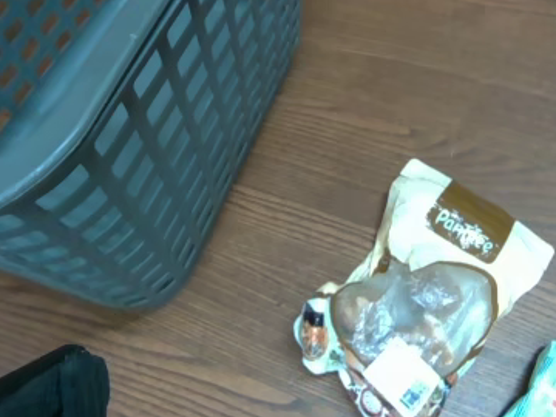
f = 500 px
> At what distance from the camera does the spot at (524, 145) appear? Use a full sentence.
The distance from the camera to the spot at (524, 145) is 48.5 centimeters.
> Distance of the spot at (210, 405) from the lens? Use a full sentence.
The camera sees the spot at (210, 405) at a depth of 41.3 centimeters.
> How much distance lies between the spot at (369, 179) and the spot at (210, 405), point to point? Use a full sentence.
The straight-line distance between the spot at (369, 179) and the spot at (210, 405) is 24.7 centimeters.
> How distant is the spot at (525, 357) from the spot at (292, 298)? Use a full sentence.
Measured in 3D, the distance from the spot at (292, 298) to the spot at (525, 357) is 20.2 centimeters.
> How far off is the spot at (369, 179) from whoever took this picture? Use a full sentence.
From the lens, the spot at (369, 179) is about 48.9 centimeters away.
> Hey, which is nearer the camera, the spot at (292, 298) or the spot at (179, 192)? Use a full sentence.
In the depth comparison of the spot at (292, 298) and the spot at (179, 192), the closer one is the spot at (179, 192).
